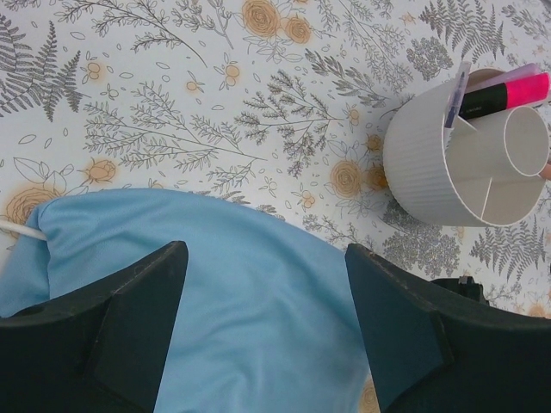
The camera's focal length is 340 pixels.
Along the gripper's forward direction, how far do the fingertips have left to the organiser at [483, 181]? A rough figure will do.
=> Along the gripper's pointing direction, the organiser lies ahead of the fingertips by 0.14 m.
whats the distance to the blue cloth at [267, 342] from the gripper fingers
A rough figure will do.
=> Distance from the fingertips to the blue cloth: 0.18 m.
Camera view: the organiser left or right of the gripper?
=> To bring the tool in line with the organiser, nudge it right.
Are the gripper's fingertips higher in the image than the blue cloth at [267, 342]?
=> Yes.
